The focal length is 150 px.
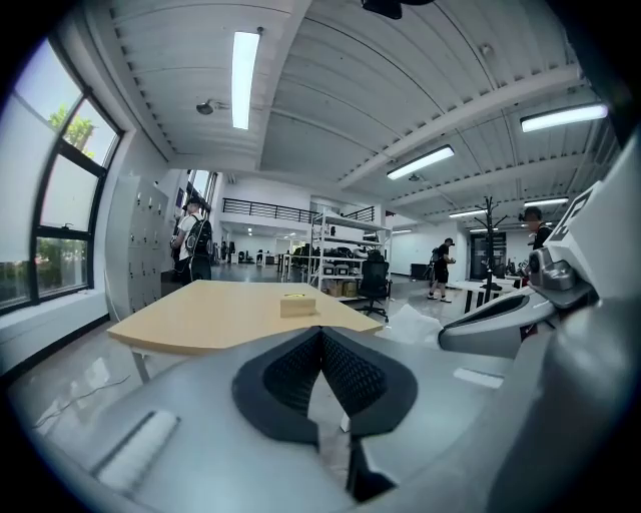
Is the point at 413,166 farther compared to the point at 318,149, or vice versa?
the point at 318,149

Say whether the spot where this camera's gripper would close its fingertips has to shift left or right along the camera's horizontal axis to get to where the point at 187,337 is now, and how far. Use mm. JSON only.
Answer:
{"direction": "left", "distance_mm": 397}

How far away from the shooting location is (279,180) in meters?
3.025

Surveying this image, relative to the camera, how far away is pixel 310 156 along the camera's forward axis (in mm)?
2521

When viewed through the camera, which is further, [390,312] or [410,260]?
[410,260]

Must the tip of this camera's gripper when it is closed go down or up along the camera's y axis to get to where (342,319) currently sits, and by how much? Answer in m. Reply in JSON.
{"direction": "down", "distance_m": 0.222}

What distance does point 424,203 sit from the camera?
395.8 cm

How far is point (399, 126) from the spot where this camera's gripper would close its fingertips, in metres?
2.579

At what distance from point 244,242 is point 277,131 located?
4581mm

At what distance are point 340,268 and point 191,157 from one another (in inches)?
148.90

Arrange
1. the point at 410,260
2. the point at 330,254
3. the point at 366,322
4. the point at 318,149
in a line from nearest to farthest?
the point at 366,322, the point at 318,149, the point at 330,254, the point at 410,260

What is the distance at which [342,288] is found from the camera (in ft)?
10.161

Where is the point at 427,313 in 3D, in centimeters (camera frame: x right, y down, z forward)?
(215.5, 117.5, 255.1)

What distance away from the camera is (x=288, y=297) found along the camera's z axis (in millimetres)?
627

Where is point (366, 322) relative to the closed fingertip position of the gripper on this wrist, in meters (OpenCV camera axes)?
(0.186, 0.229, 0.477)

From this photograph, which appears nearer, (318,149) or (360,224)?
(318,149)

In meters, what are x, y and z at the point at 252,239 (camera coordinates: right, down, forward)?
(-2.619, -0.578, 5.635)

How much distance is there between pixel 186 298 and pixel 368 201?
166.84 inches

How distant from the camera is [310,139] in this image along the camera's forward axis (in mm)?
2060

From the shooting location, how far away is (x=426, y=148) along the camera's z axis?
1.859 metres

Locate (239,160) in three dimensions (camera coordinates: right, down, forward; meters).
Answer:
(-1.552, -1.831, 2.469)

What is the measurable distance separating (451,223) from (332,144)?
508.0 cm

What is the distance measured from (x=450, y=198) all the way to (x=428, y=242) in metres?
2.016

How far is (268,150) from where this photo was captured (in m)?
2.314

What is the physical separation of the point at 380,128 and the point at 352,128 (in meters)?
0.399

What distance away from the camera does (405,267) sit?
5.414m

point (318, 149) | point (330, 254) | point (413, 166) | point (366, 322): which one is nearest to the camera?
point (366, 322)
